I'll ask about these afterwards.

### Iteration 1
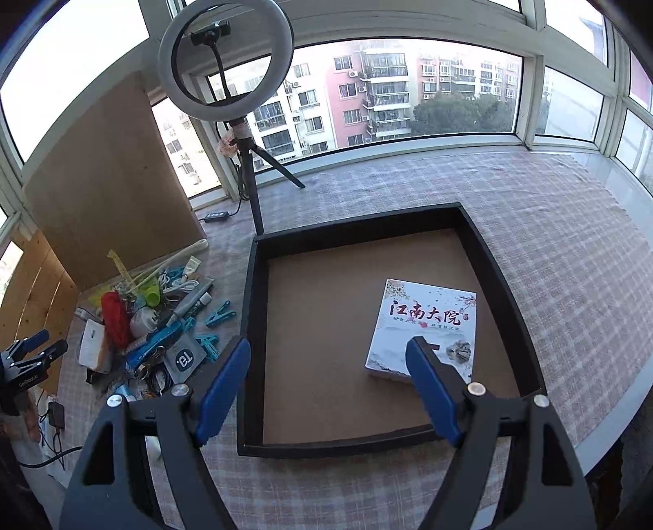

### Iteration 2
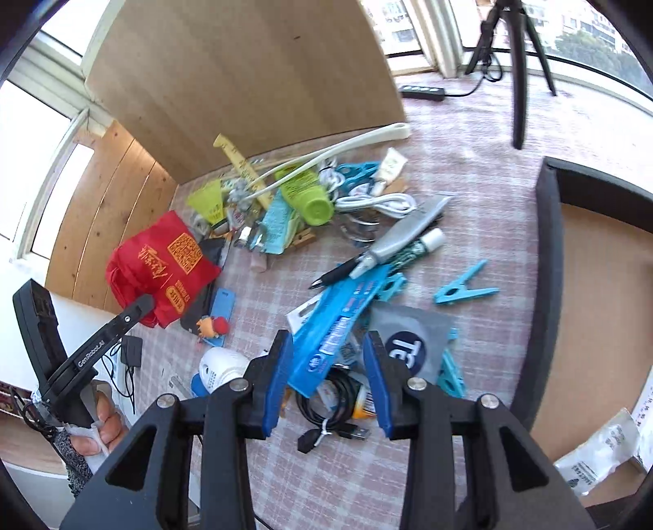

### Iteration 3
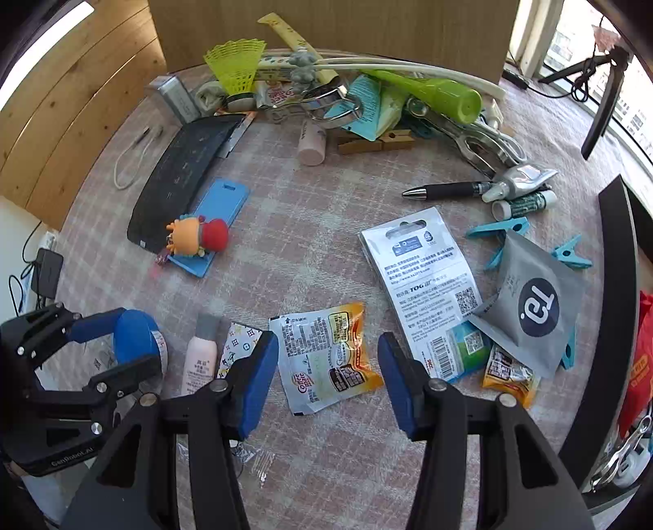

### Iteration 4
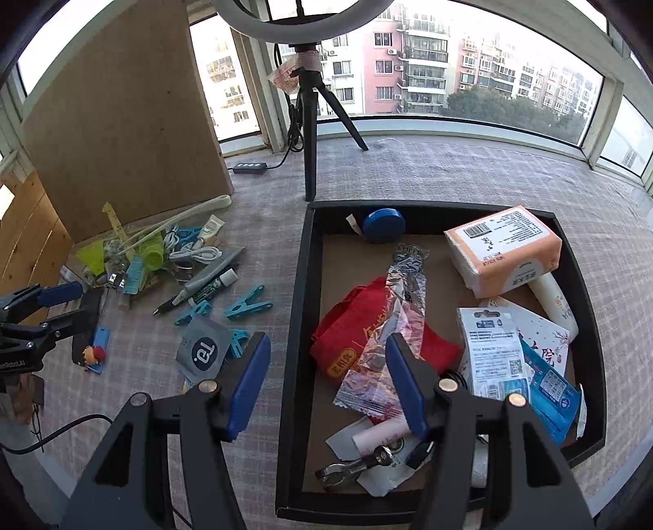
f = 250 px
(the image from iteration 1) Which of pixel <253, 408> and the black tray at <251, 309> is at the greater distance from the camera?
black tray at <251, 309>
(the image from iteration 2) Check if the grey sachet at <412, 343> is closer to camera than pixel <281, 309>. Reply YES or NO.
YES
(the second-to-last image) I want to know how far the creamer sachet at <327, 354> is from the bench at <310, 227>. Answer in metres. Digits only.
0.081
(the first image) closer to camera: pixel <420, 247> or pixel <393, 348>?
pixel <393, 348>
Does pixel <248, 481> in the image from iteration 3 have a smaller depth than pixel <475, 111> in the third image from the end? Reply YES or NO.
YES
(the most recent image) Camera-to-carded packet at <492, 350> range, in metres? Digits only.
0.168
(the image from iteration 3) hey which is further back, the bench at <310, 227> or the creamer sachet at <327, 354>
bench
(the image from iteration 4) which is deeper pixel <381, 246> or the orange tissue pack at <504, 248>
pixel <381, 246>
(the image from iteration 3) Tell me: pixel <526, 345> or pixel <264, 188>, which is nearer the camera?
pixel <526, 345>
